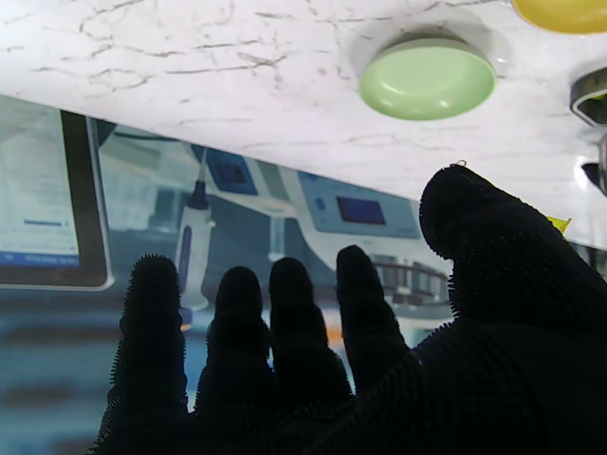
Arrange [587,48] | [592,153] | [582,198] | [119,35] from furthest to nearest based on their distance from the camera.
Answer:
[582,198] > [592,153] > [119,35] > [587,48]

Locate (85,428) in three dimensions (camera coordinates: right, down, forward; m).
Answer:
(-0.313, 0.291, 0.514)

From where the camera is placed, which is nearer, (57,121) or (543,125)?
(543,125)

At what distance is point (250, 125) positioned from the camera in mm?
415

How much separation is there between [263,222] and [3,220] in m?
0.407

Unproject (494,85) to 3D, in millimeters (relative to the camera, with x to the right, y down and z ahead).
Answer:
(136, -101, 237)

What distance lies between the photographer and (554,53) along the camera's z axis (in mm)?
223

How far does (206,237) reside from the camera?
653 millimetres

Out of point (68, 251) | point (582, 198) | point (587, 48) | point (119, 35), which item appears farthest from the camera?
point (68, 251)

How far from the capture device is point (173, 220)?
0.636 m

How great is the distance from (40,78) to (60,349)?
37.8 cm

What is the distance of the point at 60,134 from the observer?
59.4cm

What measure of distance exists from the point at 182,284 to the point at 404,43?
1.719 ft

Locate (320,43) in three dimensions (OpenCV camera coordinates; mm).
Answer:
(13, -135, 254)

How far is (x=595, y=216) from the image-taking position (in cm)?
53.5

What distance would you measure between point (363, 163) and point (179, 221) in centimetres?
35.5

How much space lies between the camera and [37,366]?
1.680ft

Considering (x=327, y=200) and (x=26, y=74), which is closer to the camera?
(x=26, y=74)

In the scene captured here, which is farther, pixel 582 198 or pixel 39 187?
pixel 39 187

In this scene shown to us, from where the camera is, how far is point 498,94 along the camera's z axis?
27.6 centimetres

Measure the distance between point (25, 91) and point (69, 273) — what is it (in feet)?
0.897

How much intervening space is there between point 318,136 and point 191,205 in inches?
13.27

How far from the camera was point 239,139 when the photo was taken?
0.459 meters
